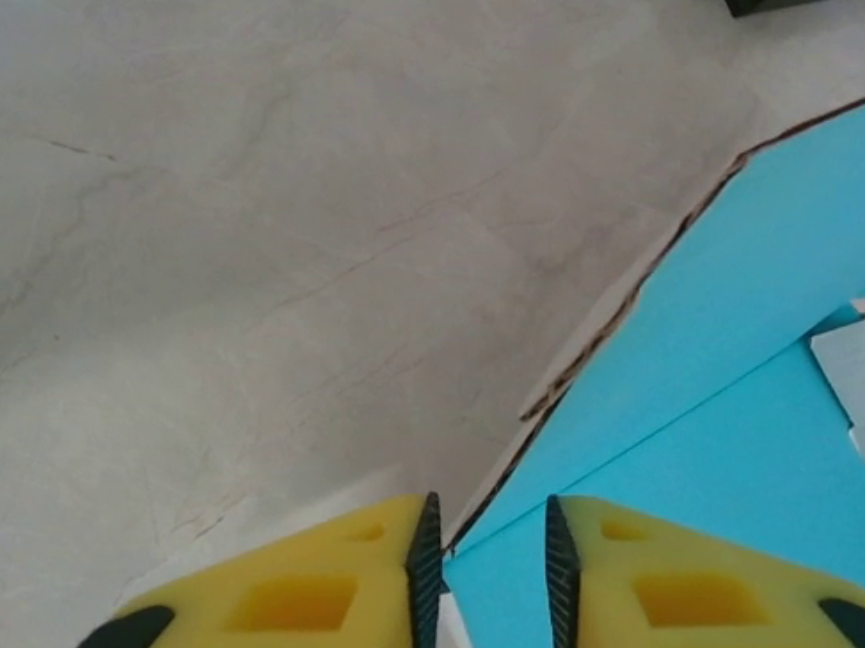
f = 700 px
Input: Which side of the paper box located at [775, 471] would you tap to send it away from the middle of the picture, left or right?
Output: Left.
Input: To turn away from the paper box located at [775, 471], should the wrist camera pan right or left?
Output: Left.
